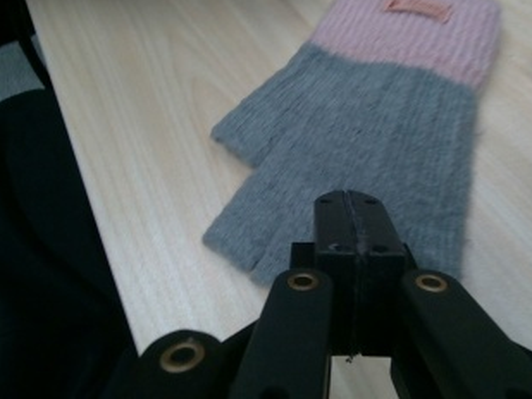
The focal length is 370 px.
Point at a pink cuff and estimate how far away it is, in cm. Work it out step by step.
Location: (408, 24)
Edges: (331, 8), (495, 46)
Span in the image = √((495 − 331)² + (46 − 8)²) = 168 px
Physical span ≈ 7.9 cm
Depth = focal length × physical span / span in the image = 370 × 7.9 / 168 = 17.4 cm
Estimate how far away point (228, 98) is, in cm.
18.3
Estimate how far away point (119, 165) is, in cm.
17.5
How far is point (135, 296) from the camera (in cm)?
14.6
